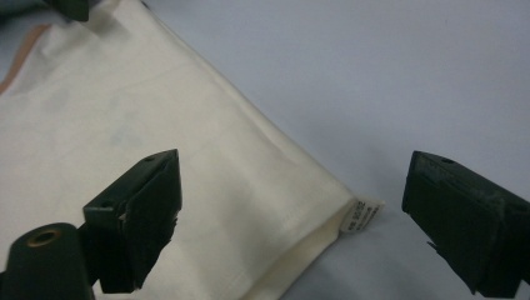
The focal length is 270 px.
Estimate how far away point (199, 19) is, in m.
0.232
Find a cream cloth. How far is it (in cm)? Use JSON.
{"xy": [115, 96], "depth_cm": 19.6}
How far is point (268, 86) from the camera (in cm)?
17.9
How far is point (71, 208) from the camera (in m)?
0.154
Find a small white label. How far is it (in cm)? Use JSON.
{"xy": [365, 209], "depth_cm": 12.5}
